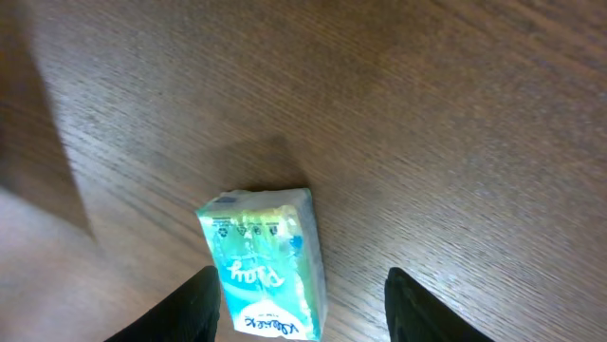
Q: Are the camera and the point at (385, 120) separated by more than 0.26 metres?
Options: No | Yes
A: No
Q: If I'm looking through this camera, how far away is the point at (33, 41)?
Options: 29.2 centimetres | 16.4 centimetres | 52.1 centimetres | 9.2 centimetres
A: 16.4 centimetres
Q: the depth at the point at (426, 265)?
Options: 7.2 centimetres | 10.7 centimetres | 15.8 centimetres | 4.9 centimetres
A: 15.8 centimetres
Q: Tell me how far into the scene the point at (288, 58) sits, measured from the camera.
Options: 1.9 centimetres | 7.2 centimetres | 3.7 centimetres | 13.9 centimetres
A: 13.9 centimetres
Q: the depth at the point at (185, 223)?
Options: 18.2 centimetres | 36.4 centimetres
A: 18.2 centimetres
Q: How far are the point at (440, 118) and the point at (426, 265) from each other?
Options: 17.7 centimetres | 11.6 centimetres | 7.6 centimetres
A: 7.6 centimetres
